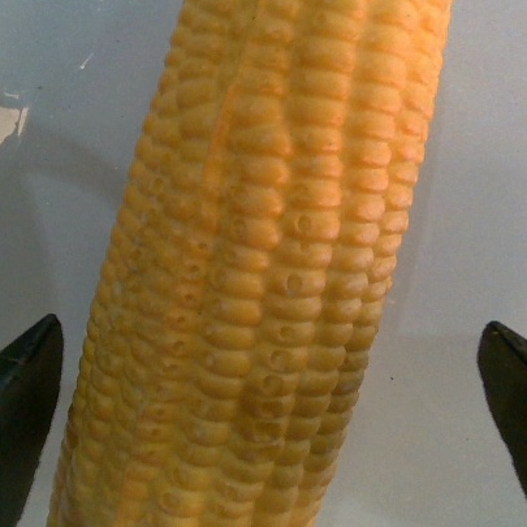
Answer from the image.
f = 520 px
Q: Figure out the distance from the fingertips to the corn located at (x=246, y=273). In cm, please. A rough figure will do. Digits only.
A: 3
